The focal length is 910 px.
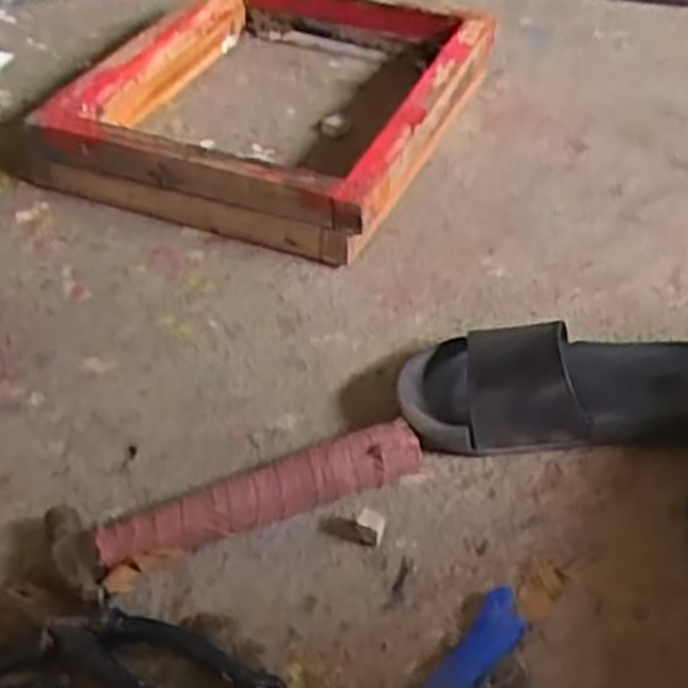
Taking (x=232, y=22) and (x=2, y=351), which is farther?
(x=232, y=22)

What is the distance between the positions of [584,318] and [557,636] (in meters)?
0.31

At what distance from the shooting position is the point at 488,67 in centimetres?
106.2

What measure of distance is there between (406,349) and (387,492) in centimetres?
15.1

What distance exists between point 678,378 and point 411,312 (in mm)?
230

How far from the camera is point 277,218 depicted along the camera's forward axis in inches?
32.28

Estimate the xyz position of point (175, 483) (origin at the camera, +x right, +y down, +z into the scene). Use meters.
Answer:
(-0.123, 0.102, 0.663)

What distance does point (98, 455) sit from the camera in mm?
673

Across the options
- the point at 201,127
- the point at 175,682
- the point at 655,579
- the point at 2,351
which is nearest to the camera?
the point at 175,682

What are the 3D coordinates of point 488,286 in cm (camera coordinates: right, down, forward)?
(12.9, -5.1, 82.1)

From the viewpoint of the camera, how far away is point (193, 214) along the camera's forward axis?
0.85 metres

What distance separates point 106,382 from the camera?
2.422 feet

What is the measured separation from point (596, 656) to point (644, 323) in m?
0.32

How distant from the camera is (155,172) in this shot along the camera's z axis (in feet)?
2.75

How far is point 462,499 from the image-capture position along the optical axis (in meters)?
0.65

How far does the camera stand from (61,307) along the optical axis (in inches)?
31.25

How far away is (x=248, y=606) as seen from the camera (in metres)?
0.59

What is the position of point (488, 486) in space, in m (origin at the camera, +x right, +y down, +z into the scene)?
(0.105, 0.104, 0.659)

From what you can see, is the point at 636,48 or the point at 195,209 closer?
the point at 195,209

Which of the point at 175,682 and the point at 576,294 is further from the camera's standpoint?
the point at 576,294

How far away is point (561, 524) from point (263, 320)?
309mm

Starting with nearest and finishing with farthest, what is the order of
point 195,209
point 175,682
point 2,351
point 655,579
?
point 175,682, point 655,579, point 2,351, point 195,209

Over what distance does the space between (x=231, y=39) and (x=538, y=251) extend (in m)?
0.50
